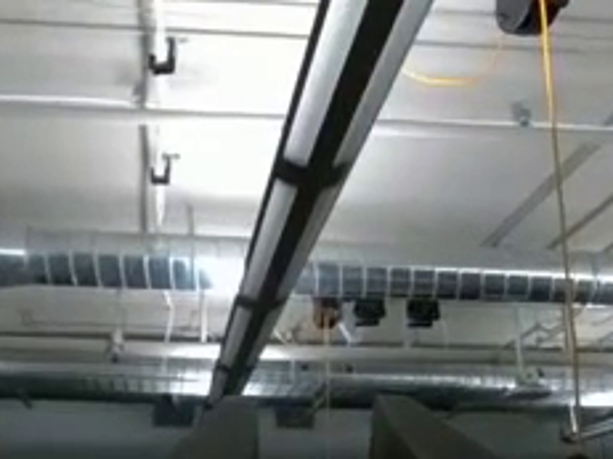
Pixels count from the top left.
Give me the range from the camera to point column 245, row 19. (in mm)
Point column 245, row 19 lies at roughly 2893mm from the camera.
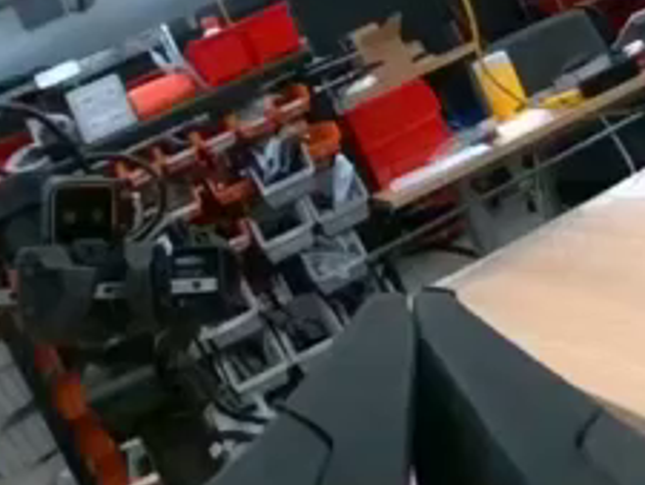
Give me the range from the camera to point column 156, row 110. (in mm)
Point column 156, row 110 lies at roughly 2697mm from the camera.
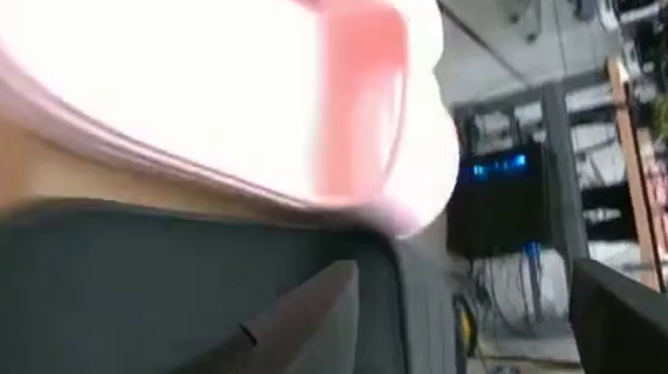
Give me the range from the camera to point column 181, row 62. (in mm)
Point column 181, row 62 lies at roughly 175mm from the camera.
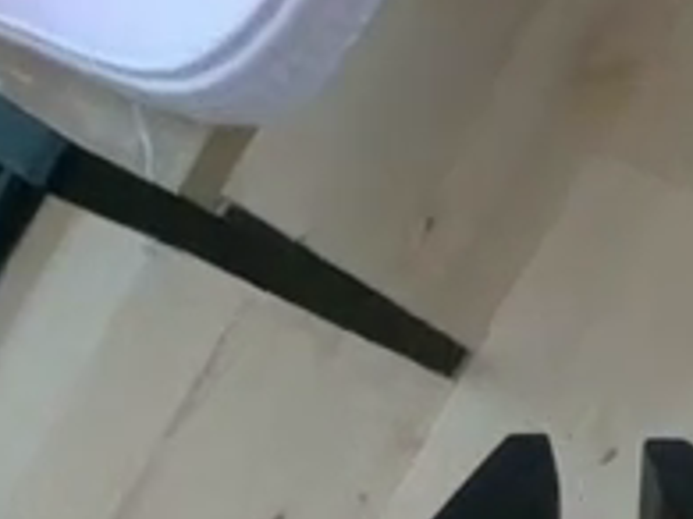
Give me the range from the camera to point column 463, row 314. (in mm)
Point column 463, row 314 lies at roughly 378mm from the camera.
